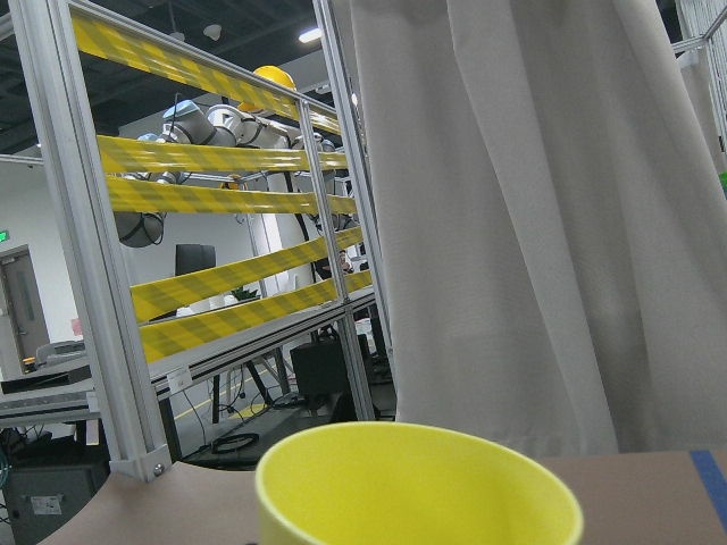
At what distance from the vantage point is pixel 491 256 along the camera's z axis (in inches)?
34.12

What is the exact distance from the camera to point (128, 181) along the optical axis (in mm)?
1304

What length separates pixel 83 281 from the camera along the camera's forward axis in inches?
16.43

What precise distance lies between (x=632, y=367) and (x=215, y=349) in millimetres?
1040

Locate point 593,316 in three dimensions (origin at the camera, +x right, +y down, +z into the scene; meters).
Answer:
(0.360, 0.065, 0.826)

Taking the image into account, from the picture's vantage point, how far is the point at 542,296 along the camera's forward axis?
0.754 metres

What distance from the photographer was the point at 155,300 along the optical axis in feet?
4.266

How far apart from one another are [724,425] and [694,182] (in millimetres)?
337

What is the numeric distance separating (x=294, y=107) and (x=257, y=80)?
0.935 ft

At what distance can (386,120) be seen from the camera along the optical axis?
89.5cm

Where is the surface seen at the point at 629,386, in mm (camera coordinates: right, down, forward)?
(411, 173, 812)

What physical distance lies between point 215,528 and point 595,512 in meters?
0.234

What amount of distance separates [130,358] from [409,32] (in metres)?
0.719

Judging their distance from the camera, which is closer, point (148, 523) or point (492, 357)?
point (148, 523)

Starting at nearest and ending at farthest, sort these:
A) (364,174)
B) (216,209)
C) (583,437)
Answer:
1. (583,437)
2. (364,174)
3. (216,209)

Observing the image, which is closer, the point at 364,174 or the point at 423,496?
the point at 423,496

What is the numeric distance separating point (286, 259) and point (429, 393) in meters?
1.089

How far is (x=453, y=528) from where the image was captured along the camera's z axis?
17.4 cm

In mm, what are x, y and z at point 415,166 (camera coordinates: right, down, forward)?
(88, -184, 894)

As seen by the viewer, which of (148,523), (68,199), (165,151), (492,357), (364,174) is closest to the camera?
(148,523)

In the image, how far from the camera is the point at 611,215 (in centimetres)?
79.2

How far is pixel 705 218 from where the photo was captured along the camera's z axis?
27.56 inches
